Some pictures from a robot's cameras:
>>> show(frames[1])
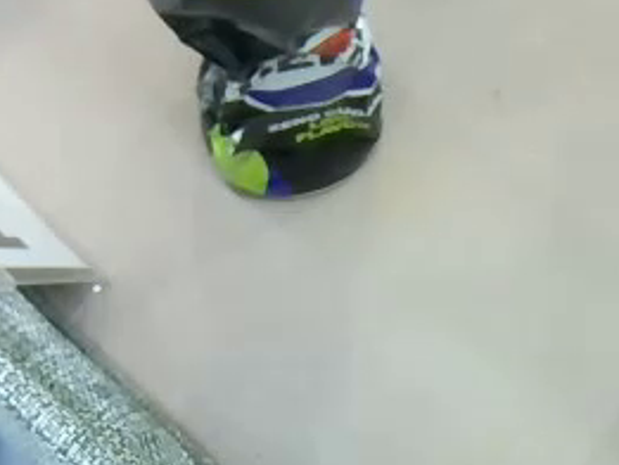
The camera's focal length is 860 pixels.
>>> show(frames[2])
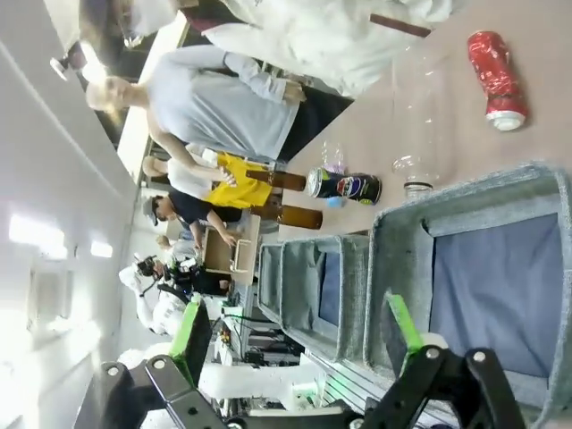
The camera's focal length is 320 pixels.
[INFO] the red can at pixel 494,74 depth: 29 cm
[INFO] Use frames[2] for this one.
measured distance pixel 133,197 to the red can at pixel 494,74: 481 cm
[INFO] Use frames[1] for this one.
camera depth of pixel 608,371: 25 cm
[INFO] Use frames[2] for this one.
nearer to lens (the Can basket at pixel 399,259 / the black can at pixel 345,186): the Can basket
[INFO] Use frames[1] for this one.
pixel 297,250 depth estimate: 26 cm
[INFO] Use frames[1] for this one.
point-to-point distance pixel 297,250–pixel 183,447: 7 cm
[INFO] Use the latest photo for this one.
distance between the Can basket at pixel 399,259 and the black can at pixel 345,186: 19 cm
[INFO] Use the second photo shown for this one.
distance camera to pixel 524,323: 25 cm
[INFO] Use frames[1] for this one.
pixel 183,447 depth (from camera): 24 cm
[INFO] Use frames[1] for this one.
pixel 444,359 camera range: 25 cm
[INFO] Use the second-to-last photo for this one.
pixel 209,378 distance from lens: 25 cm
